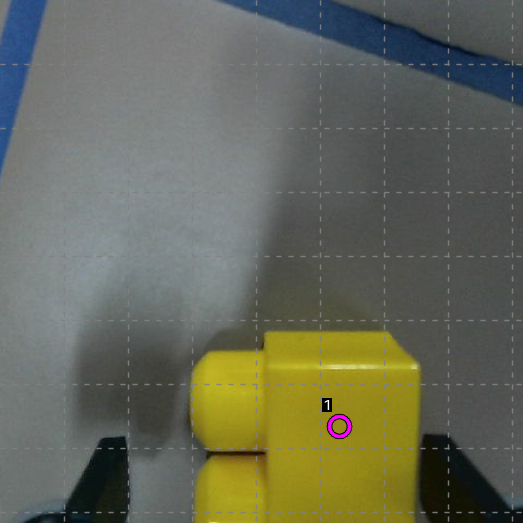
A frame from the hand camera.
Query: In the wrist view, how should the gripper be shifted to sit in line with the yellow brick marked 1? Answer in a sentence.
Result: Shift 1.3 cm right and 2.1 cm up.
